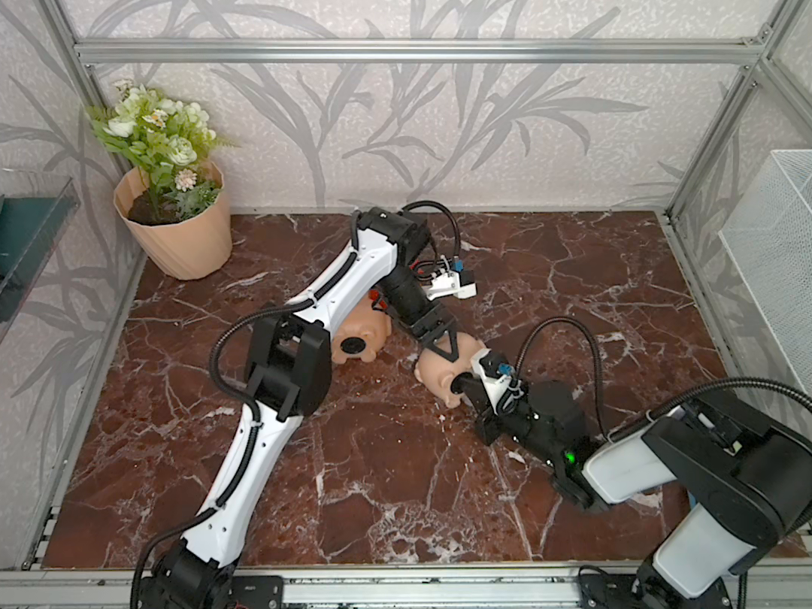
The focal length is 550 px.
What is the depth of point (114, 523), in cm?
82.1
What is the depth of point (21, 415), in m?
0.859
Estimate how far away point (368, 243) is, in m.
0.748
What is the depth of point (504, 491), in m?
0.853
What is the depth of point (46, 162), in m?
0.923
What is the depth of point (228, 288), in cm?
110.0
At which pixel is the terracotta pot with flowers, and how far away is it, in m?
(176, 206), 1.001 m
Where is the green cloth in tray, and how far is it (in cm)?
(8, 257), 72.5 cm
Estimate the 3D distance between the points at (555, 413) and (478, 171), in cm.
62.9
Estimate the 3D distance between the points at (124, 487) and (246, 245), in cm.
51.0
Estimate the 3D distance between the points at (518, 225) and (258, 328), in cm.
72.9
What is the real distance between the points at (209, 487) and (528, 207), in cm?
87.2
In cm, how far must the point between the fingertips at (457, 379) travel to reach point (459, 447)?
11.0
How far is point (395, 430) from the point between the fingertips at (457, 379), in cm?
13.5
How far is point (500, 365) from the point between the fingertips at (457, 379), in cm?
14.1
